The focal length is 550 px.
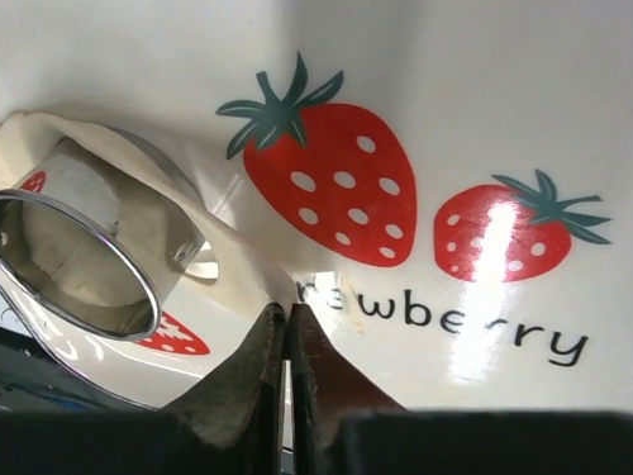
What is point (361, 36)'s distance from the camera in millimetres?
114

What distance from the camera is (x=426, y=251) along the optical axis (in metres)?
0.150

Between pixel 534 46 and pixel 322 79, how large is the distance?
0.145 ft

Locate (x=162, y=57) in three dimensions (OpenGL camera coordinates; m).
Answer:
(-0.038, 0.045, -0.135)

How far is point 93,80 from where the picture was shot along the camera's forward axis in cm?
14.8

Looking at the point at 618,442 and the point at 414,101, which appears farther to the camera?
the point at 414,101

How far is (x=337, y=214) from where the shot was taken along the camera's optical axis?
0.499 ft

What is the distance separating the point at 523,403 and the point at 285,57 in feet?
0.442

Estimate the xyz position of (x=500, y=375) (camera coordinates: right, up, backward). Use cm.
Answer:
(5.8, -4.4, -17.6)

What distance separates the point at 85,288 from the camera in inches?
6.77

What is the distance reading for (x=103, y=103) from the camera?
153 mm

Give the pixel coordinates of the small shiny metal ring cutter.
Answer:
[66,267]

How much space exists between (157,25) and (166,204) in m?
0.052

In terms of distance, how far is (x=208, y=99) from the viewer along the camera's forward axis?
0.458 feet

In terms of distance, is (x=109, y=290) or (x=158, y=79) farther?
(x=109, y=290)

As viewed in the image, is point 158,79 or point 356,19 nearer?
point 356,19

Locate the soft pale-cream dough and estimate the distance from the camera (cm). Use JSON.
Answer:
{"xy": [241, 269], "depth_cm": 17.0}

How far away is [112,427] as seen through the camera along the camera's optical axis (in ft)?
0.108
